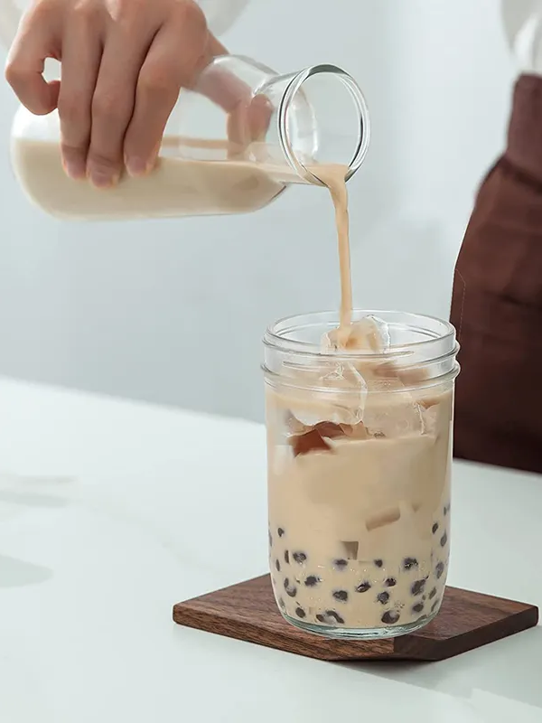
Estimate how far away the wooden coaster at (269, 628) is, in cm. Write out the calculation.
Opposite edges: (174, 605), (531, 628)
Actual span ≈ 15.8 cm
Span in the image = √((531 − 174)² + (628 − 605)²) = 358 px
Focal length ≈ 2560 px
Distance = focal length × actual span ÷ span in the image = 2560 × 15.8 ÷ 358 = 113.0 cm
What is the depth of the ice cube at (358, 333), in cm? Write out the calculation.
Opposite edges: (321, 340), (389, 339)
Actual span ≈ 2.9 cm
Span in the image = √((389 − 321)² + (340 − 339)²) = 68 px
Distance = focal length × actual span ÷ span in the image = 2560 × 2.9 ÷ 68 = 109.2 cm
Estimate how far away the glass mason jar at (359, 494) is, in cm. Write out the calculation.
Opposite edges: (359, 311), (359, 638)
Actual span ≈ 13.9 cm
Span in the image = 638 − 311 = 327 px
Distance = focal length × actual span ÷ span in the image = 2560 × 13.9 ÷ 327 = 108.8 cm
